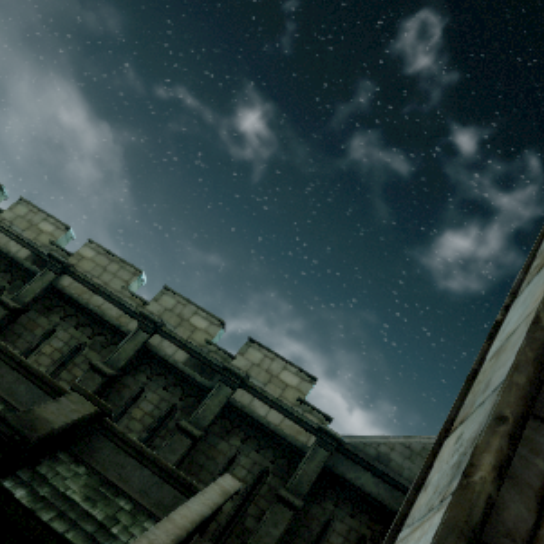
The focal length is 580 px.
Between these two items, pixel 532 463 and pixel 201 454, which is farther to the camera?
pixel 201 454

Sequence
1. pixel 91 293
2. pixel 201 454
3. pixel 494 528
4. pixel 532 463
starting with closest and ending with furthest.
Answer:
pixel 494 528, pixel 532 463, pixel 201 454, pixel 91 293

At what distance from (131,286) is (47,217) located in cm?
386

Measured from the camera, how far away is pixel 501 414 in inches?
80.3

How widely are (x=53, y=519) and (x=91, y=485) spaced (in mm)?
1224

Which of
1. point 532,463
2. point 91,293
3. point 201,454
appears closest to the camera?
point 532,463

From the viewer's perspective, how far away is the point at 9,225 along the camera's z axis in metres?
17.6

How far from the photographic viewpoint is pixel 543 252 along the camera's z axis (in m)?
3.58

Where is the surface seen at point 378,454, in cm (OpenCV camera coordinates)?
(261, 474, 1498)

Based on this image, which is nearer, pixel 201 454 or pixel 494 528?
pixel 494 528

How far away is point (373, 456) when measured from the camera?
48.9ft

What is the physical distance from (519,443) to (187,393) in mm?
13720

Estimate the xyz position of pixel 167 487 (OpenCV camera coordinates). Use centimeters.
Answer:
(-200, 404, 1033)

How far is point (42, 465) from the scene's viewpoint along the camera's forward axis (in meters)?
9.52

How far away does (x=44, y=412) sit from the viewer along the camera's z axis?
31.9 ft

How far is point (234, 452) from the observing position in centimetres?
1432

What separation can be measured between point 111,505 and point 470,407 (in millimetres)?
8442

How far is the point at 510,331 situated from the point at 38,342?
14.8 m

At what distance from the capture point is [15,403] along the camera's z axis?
10.7 metres

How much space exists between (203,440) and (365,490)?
163 inches

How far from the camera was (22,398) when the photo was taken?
35.8 ft

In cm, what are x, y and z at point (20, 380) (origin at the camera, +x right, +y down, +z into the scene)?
(-521, 225, 1116)

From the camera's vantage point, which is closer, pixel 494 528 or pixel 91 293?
pixel 494 528
